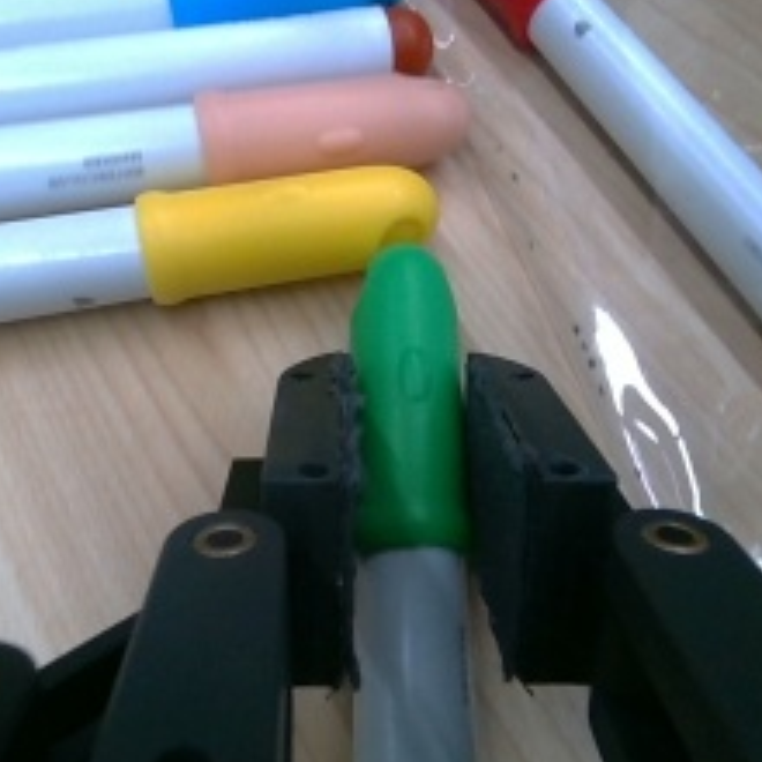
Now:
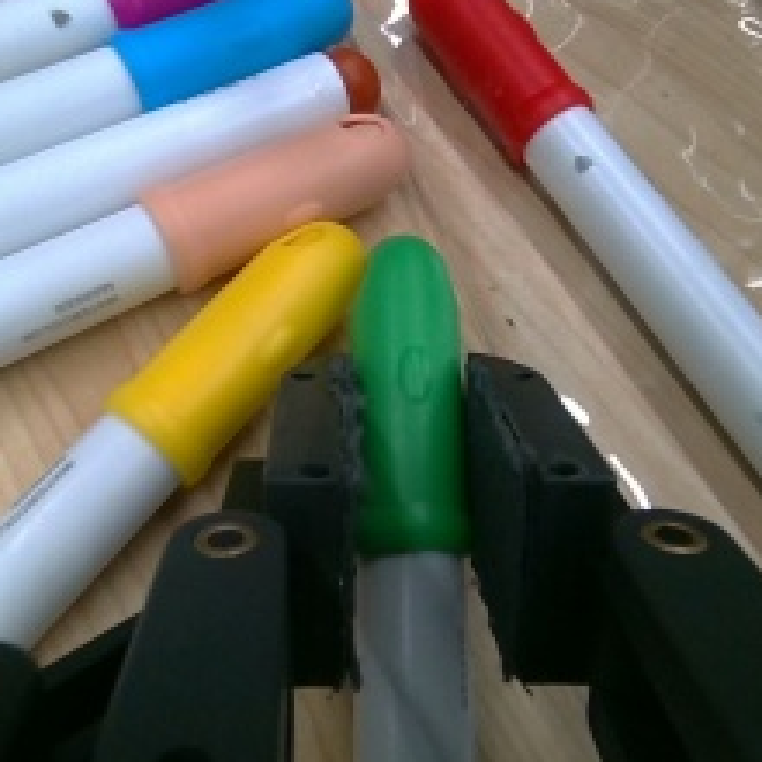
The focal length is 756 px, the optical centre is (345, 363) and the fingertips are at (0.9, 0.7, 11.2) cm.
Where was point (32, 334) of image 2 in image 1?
[57, 181]
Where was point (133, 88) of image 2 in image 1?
[169, 5]
